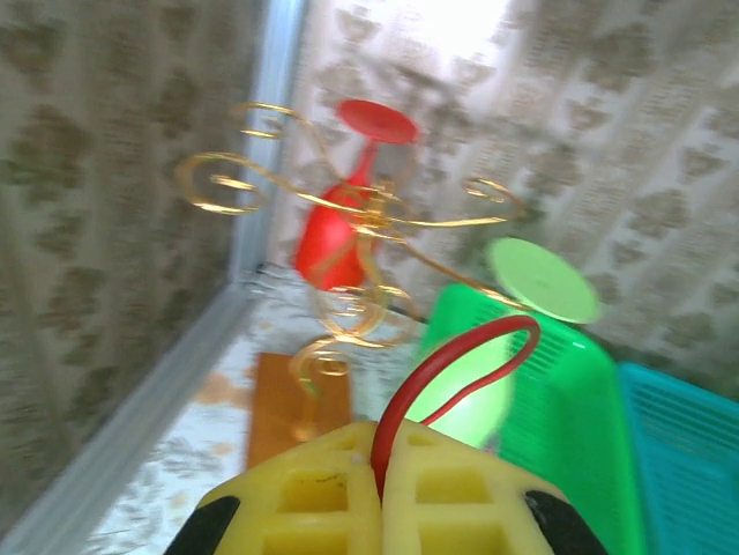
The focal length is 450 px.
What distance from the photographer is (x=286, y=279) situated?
0.714 metres

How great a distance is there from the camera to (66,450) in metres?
0.456

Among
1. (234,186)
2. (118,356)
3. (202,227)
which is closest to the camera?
(118,356)

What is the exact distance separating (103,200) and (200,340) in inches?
10.72

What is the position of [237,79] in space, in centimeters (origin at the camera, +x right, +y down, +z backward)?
(-15.1, -22.1, -49.7)

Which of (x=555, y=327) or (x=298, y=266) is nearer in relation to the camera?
(x=298, y=266)

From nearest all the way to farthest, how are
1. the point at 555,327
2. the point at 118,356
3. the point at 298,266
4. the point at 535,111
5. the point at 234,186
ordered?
the point at 298,266, the point at 118,356, the point at 535,111, the point at 234,186, the point at 555,327

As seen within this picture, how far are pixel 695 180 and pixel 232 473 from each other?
613 mm

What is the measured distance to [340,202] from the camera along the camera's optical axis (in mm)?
411

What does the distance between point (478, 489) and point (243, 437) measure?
475mm

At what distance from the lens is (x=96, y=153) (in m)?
0.336

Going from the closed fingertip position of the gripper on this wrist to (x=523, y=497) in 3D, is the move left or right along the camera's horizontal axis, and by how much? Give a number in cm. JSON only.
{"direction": "right", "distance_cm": 1.9}

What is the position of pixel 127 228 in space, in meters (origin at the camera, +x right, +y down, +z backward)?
(-0.227, -0.046, -0.412)

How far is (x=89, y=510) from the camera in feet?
1.325

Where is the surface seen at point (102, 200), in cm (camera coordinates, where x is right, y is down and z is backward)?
(-22.0, -6.3, -36.2)

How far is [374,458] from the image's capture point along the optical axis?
0.242ft

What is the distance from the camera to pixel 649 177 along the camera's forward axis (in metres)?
0.532

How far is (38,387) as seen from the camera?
37.7cm

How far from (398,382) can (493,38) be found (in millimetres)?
435

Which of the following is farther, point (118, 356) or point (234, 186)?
point (234, 186)

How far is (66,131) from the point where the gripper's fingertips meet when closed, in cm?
32.4

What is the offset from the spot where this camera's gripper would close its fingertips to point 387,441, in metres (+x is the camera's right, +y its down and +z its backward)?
(0.001, -0.007, 0.017)

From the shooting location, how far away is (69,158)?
31.4 centimetres

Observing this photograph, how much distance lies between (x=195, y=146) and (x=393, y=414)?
18.27 inches

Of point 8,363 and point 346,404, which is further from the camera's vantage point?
point 346,404

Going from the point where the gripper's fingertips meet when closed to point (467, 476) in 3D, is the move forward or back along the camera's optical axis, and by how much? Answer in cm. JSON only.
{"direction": "back", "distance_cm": 2.3}

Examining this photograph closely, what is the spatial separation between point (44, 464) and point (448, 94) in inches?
22.86
